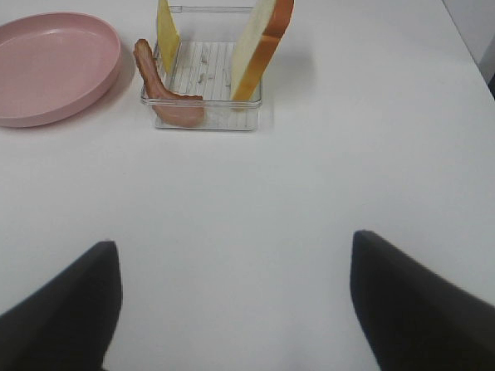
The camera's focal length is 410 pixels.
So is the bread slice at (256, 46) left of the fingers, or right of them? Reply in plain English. To reach the bread slice at (256, 46), the hand has to go right.
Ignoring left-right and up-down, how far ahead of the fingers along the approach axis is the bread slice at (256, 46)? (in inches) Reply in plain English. The fingertips would draw even with the bread slice at (256, 46) after a forward move of 13.5 in.
